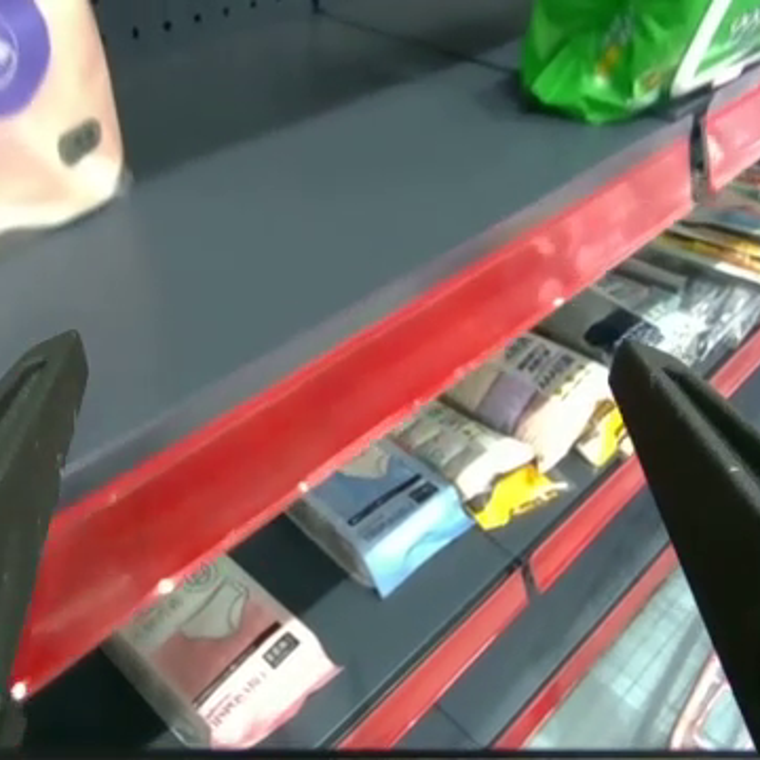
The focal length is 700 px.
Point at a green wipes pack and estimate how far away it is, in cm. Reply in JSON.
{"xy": [619, 53], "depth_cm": 35.4}
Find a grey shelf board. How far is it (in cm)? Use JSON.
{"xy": [281, 231], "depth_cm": 29.4}
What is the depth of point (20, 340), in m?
0.247
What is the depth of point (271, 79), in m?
0.439
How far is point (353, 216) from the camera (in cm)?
30.1
